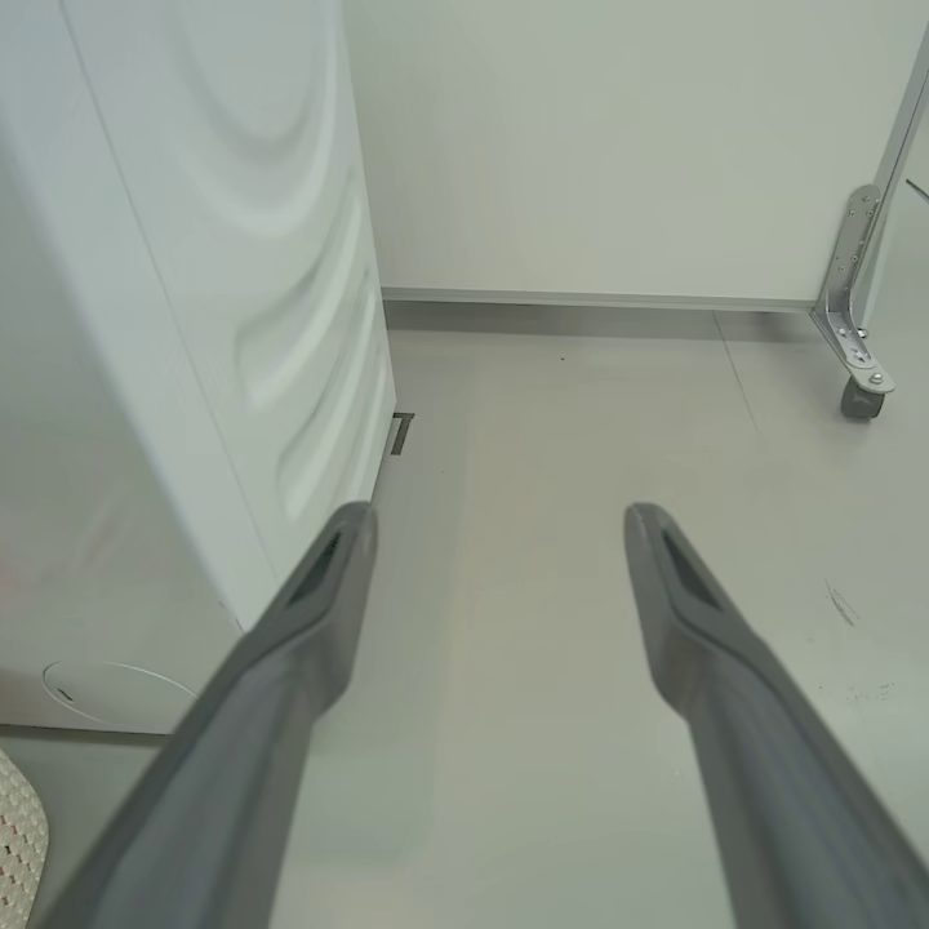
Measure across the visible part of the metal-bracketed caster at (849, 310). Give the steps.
Physical size ~ 25.3 cm
Edges: (844, 217), (856, 418)
Size in pixels = sqrt((856 - 844)**2 + (418 - 217)**2) = 201 px
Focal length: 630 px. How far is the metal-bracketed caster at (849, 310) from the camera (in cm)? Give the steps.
Distance = focal length * physical size / size in pixels = 630 * 25.3 / 201 = 79.3 cm
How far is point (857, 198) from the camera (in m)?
0.753
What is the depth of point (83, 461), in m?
0.283
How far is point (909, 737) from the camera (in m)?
0.489
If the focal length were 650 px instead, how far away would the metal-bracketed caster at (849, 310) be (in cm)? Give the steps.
Distance = focal length * physical size / size in pixels = 650 * 25.3 / 201 = 81.8 cm
